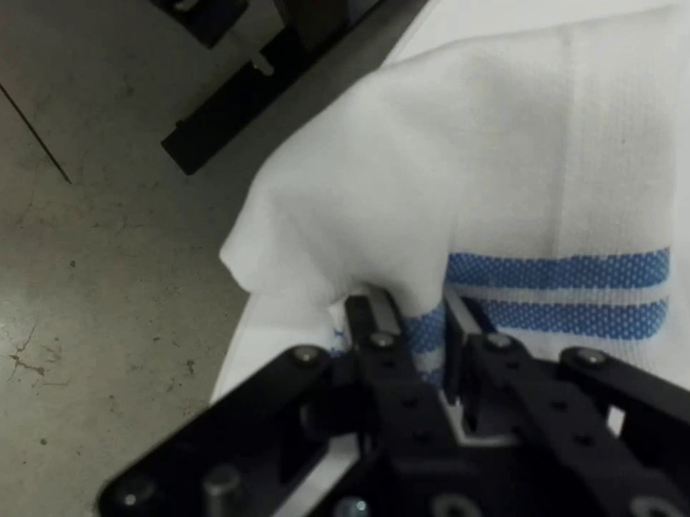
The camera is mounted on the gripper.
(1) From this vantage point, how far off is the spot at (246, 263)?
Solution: I'd estimate 6.5 inches.
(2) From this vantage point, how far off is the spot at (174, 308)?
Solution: I'd estimate 37.5 inches.
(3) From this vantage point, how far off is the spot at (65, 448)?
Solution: I'd estimate 39.9 inches.
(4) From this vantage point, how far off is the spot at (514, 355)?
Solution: I'd estimate 5.0 inches.
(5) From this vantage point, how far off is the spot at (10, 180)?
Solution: I'd estimate 36.8 inches.
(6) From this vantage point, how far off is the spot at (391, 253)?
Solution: I'd estimate 6.0 inches.
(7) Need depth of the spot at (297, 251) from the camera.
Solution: 6.4 inches, roughly.
